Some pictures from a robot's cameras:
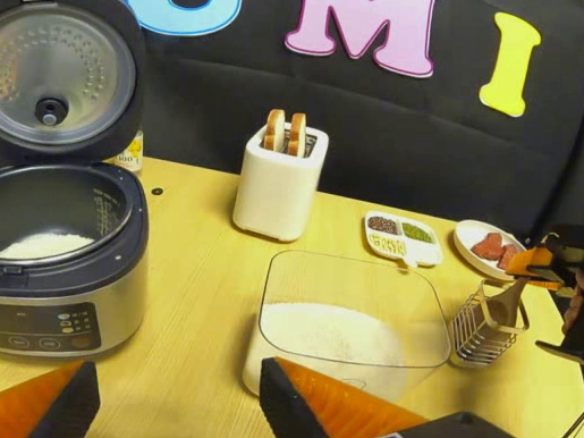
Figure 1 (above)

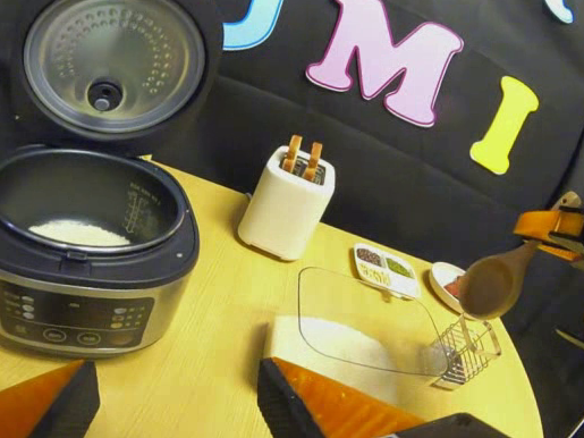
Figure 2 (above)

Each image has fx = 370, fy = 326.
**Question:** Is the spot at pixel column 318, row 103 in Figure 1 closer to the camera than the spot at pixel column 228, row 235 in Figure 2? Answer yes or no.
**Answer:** no

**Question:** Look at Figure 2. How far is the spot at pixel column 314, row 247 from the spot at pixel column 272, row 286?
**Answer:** roughly 19.2 centimetres

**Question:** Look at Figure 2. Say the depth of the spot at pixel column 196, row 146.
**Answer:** roughly 83.5 centimetres

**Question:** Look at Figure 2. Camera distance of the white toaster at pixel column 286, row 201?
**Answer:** roughly 59.8 centimetres

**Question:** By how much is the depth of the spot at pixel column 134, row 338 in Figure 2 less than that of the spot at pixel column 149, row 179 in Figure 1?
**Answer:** 41.8 centimetres

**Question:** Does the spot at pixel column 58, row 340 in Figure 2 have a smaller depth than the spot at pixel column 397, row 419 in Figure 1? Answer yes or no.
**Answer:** no

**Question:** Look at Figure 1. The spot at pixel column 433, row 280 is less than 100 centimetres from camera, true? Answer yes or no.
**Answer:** yes

